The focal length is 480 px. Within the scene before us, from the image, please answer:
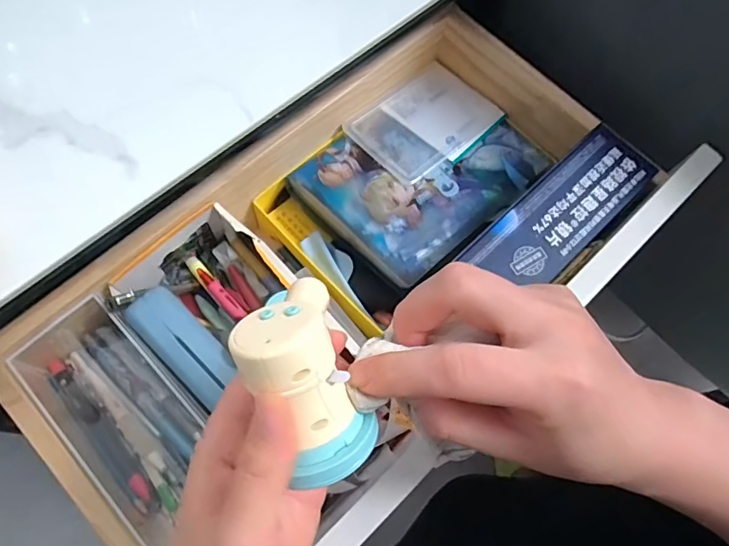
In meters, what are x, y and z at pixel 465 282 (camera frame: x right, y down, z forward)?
(0.036, 0.004, 0.173)

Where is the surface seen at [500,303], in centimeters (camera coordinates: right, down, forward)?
(4.9, 1.1, 17.3)

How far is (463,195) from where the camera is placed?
427 millimetres

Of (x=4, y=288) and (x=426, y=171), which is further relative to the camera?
(x=426, y=171)

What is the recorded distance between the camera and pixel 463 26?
1.460 feet

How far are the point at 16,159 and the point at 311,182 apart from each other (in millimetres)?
210

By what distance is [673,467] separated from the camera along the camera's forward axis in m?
0.187

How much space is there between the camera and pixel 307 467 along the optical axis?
0.548 ft

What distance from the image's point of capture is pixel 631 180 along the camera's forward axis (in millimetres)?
387

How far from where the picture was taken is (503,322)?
0.570 ft

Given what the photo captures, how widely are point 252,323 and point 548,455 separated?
0.122 metres

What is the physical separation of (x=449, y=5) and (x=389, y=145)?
0.444 ft

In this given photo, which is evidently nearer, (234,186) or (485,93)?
(234,186)

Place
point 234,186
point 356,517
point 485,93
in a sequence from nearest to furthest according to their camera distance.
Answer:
point 356,517, point 234,186, point 485,93

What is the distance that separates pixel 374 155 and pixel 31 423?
1.090ft

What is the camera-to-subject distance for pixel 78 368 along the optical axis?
35.4 centimetres

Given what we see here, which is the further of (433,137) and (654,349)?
(654,349)

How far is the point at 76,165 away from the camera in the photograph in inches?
11.79

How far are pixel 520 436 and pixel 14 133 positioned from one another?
344 millimetres

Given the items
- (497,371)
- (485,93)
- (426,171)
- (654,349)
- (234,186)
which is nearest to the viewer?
(497,371)

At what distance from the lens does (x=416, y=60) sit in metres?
0.465

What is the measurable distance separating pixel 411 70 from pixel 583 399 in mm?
384

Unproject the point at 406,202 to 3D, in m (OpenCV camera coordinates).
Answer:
(0.035, -0.060, 0.416)
